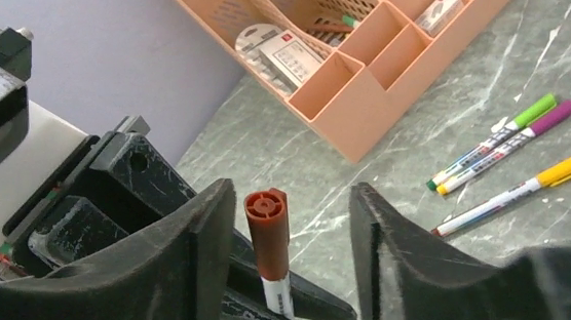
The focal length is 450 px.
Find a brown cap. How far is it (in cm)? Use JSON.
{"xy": [267, 201], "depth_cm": 13.2}
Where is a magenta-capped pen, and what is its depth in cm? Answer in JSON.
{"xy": [566, 107], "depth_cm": 39.1}
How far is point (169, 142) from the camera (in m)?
0.78
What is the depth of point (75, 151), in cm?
17.6
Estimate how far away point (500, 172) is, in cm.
40.3
